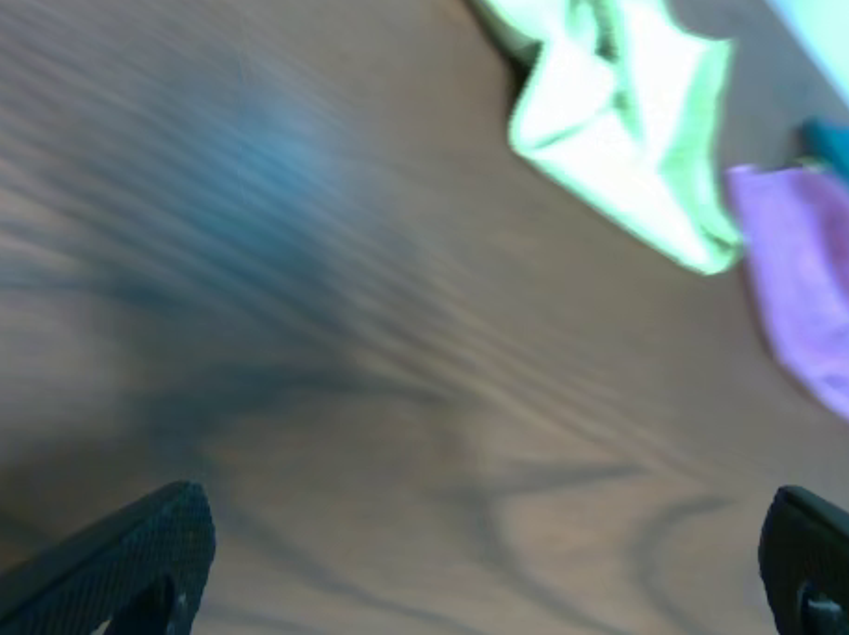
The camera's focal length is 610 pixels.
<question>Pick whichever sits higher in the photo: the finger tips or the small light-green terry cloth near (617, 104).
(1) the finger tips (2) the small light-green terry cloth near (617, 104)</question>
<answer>2</answer>
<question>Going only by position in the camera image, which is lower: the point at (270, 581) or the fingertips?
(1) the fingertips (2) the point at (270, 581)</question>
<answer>2</answer>
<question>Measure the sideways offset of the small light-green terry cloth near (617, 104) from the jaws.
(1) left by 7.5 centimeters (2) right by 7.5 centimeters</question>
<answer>2</answer>
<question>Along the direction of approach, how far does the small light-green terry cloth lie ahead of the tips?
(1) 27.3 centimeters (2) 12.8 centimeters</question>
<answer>1</answer>
